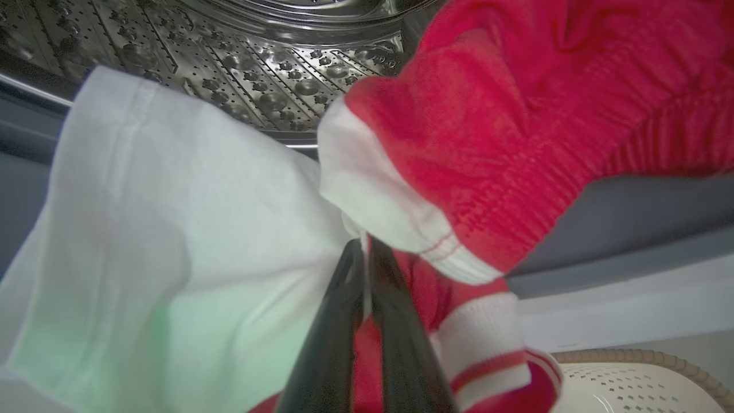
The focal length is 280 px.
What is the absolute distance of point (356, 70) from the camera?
326mm

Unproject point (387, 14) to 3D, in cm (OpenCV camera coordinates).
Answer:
(2.6, -25.2, 33.6)

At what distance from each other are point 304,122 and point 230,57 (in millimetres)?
111

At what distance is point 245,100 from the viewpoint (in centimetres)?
28.3

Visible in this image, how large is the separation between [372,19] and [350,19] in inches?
1.09

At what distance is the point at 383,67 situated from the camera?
1.067ft

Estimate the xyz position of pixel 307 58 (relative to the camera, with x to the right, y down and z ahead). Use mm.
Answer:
(-71, -191, 326)

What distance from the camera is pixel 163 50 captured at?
0.26 m

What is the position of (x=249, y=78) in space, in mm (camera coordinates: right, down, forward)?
(-126, -152, 297)

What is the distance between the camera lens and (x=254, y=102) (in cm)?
28.6

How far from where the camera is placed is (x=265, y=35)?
324 millimetres

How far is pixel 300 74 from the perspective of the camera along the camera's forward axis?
31.7cm

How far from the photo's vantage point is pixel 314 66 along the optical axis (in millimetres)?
324

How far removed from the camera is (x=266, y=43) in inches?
12.68
